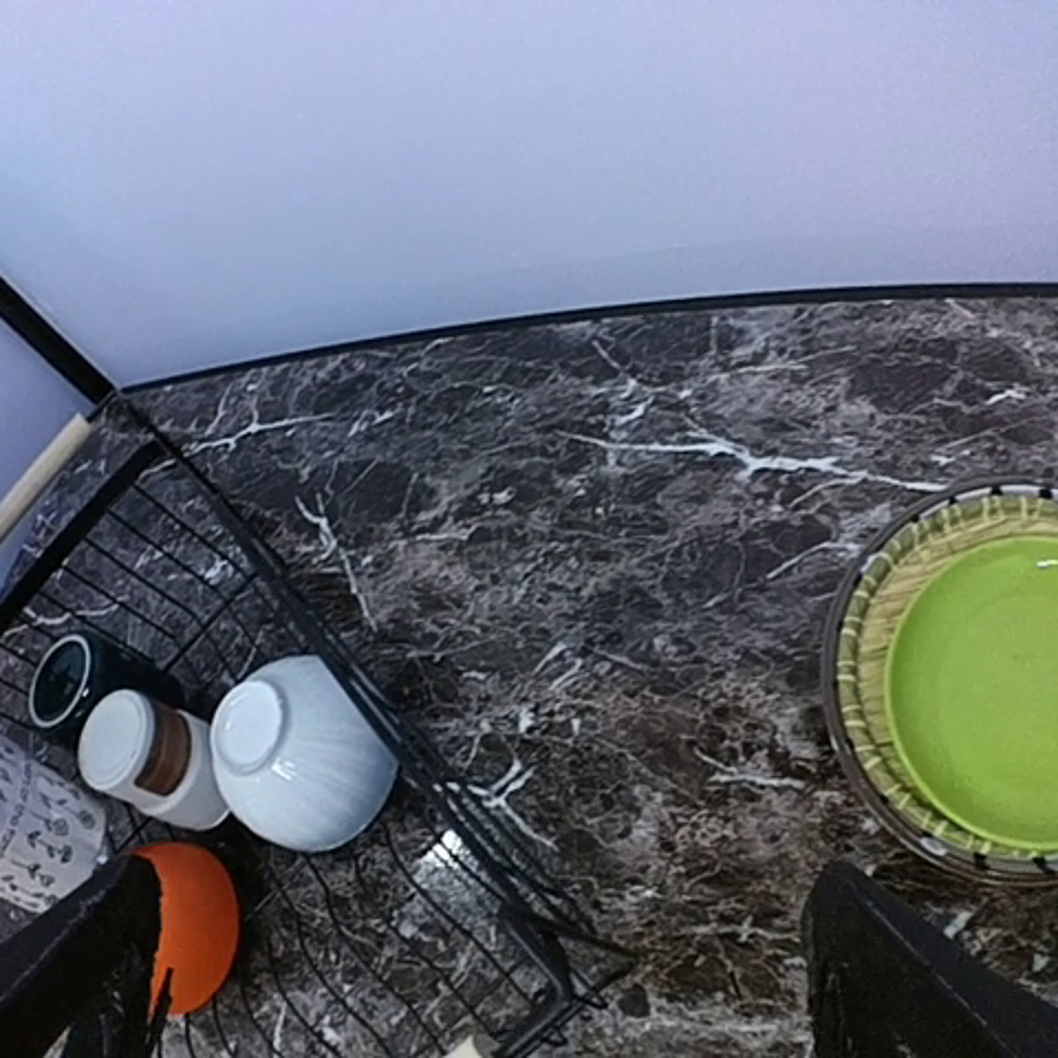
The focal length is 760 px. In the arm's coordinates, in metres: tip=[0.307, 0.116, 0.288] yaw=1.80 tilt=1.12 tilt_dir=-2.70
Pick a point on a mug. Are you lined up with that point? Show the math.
Mug: pixel (25, 827)
Where the gripper would land if lowered vertically: (730, 963)
Error right in the picture ≈ -0.362 m
Error up in the picture ≈ 0.061 m
Picture right, in the arm's axes = (cos(yaw), sin(yaw)) = (cos(1.80), sin(1.80)) = (-0.227, 0.974)
Picture up, in the arm's axes = (-sin(yaw), cos(yaw)) = (-0.974, -0.227)
Move = error right × picture right + error up × picture up = -0.362 × (-0.227, 0.974) + 0.061 × (-0.974, -0.227) = (0.023, -0.366) m
New position = tip + move = (0.307, 0.116) + (0.023, -0.366) = (0.330, -0.250) m
Length of the move = √(0.023² + (-0.366)²) = 0.367 m
Lined up (within 0.02 m)? 0.367 ≥ 0.02, so no
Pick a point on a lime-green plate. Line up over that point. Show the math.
Lime-green plate: pixel (1039, 677)
Where the gripper would land if lowered vertically: (730, 963)
Error right in the picture ≈ 0.165 m
Error up in the picture ≈ 0.093 m
Picture right, in the arm's axes = (cos(yaw), sin(yaw)) = (cos(1.80), sin(1.80)) = (-0.227, 0.974)
Picture up, in the arm's axes = (-sin(yaw), cos(yaw)) = (-0.974, -0.227)
Move = error right × picture right + error up × picture up = 0.165 × (-0.227, 0.974) + 0.093 × (-0.974, -0.227) = (-0.128, 0.140) m
New position = tip + move = (0.307, 0.116) + (-0.128, 0.140) = (0.179, 0.256) m
Length of the move = √((-0.128)² + 0.140²) = 0.190 m
Already lined up (within 0.02 m)? 0.190 ≥ 0.02, so no
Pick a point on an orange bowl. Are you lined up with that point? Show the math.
Orange bowl: pixel (197, 948)
Where the gripper would land if lowered vertically: (730, 963)
Error right in the picture ≈ -0.287 m
Error up in the picture ≈ 0.011 m
Picture right, in the arm's axes = (cos(yaw), sin(yaw)) = (cos(1.80), sin(1.80)) = (-0.227, 0.974)
Picture up, in the arm's axes = (-sin(yaw), cos(yaw)) = (-0.974, -0.227)
Move = error right × picture right + error up × picture up = -0.287 × (-0.227, 0.974) + 0.011 × (-0.974, -0.227) = (0.054, -0.282) m
New position = tip + move = (0.307, 0.116) + (0.054, -0.282) = (0.361, -0.166) m
Length of the move = √(0.054² + (-0.282)²) = 0.287 m
Lined up (within 0.02 m)? 0.287 ≥ 0.02, so no
